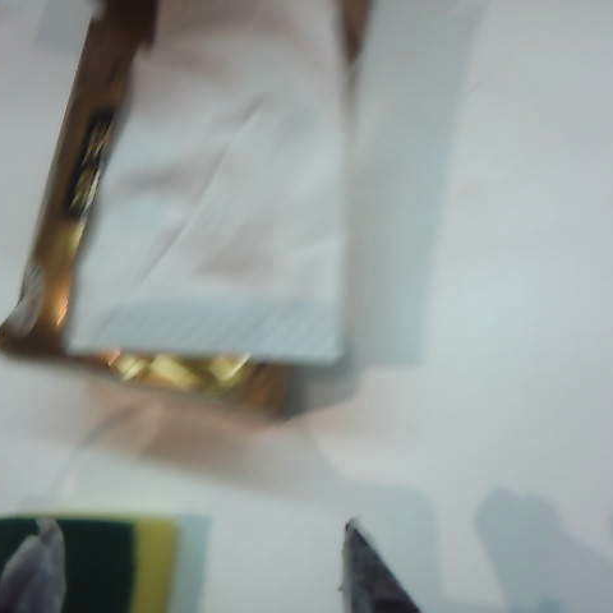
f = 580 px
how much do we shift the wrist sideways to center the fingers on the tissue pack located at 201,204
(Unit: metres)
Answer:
left 0.011
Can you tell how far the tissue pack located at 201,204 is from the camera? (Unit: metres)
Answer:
0.177
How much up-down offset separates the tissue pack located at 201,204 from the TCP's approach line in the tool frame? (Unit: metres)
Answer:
up 0.015
